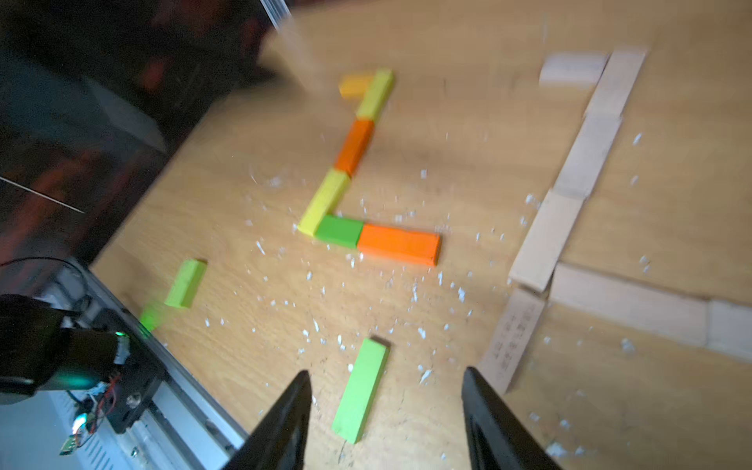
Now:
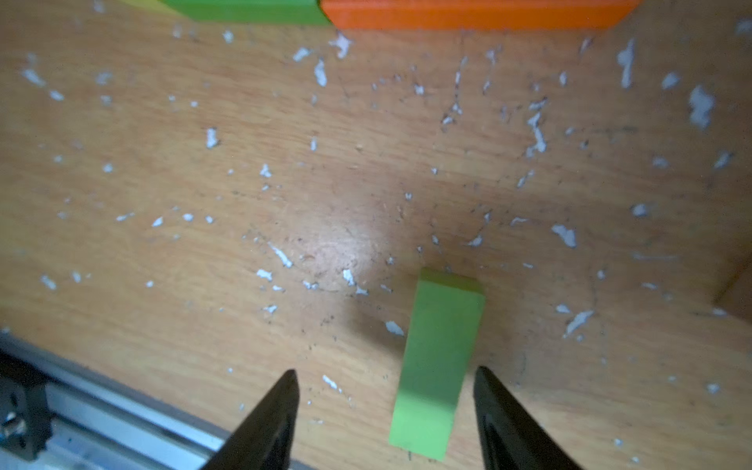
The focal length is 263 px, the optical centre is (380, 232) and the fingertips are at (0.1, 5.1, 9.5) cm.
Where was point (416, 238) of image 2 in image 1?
[369, 325]
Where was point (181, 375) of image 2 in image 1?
[239, 385]
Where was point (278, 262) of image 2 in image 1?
[313, 328]
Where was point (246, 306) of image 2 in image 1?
[291, 347]
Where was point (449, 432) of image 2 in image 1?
[360, 427]
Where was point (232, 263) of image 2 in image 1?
[294, 325]
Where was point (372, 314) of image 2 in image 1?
[344, 359]
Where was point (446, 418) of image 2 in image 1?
[360, 417]
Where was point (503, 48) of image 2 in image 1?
[407, 266]
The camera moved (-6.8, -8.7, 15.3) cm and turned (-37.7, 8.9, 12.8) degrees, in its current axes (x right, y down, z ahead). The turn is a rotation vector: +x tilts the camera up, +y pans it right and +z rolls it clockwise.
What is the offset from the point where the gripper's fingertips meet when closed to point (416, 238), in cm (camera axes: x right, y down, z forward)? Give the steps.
In image 1: (369, 325)
Lens distortion: small
With the camera's turn undone = (369, 325) rotated by (37.7, -8.9, -12.8) degrees = (328, 152)
Disparity in x = 328 - 416 = -88 px
Pixels from centre = 328 - 380 = -52 px
Depth = (focal length * move right - pixels from centre * move ahead) / disparity = (263 * (-6.8) - (-52) * 15.3) / (-88) = (-1788.4 - (-795.6)) / (-88) = -992.8 / (-88) = 11.3 cm
Right of the camera = (x - centre x) * depth / focal length = (416 - 380) * 11.3 / 263 = 1.5 cm
Down from the camera = (y - centre y) * depth / focal length = (238 - 232) * 11.3 / 263 = 0.3 cm
From the fingertips = (right, down, depth) - fingertips = (1.5, 0.3, 11.3) - (0.1, 5.1, 9.5) = (1.4, -4.8, 1.8) cm
Between the fingers? no
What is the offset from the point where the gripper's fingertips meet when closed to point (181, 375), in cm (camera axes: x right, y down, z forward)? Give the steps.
In image 1: (239, 385)
Lens distortion: small
With the camera's turn undone = (239, 385) rotated by (37.7, -8.9, -12.8) degrees = (228, 231)
Disparity in y = 231 - 375 = -144 px
Pixels from centre = 231 - 232 = -1 px
Depth = (focal length * move down - pixels from centre * move ahead) / disparity = (263 * (-8.7) - (-1) * 15.3) / (-144) = (-2288.1 - (-15.3)) / (-144) = -2272.8 / (-144) = 15.8 cm
Right of the camera: about -12.0 cm
Down from the camera: about 8.0 cm
From the fingertips = (right, down, depth) - fingertips = (-12.0, 8.0, 15.8) - (0.1, 5.1, 9.5) = (-12.1, 2.9, 6.3) cm
Between the fingers? no
